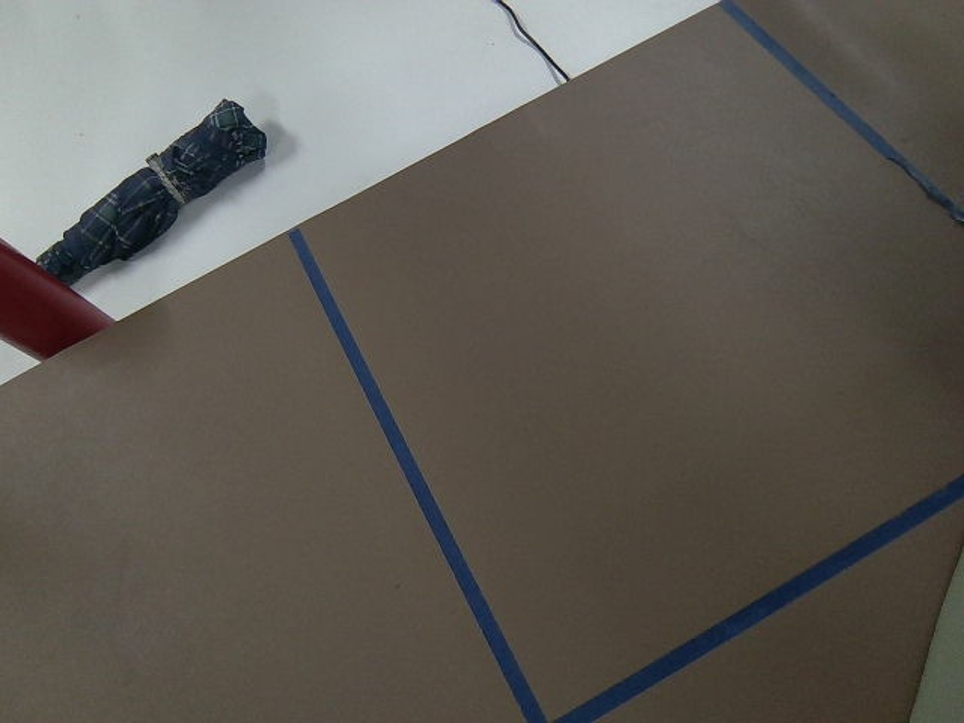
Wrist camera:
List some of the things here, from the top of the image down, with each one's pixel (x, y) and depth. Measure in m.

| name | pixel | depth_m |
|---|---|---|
| folded plaid umbrella | [148, 202] | 0.672 |
| red cylinder | [41, 317] | 0.543 |

